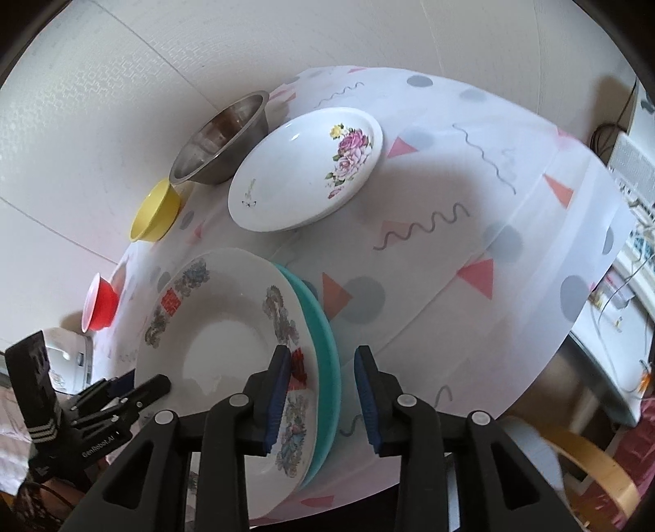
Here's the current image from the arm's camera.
Estimate the camera's range to the surface at x=274, y=392. Measure in millimetres.
82 millimeters

Which of the surface at x=202, y=343 and the surface at x=382, y=299 is at the front, depth-wise?
The surface at x=382, y=299

Please tell me the depth of the surface at x=357, y=303 as seen from the camera. Measure in millimetres.
162 millimeters

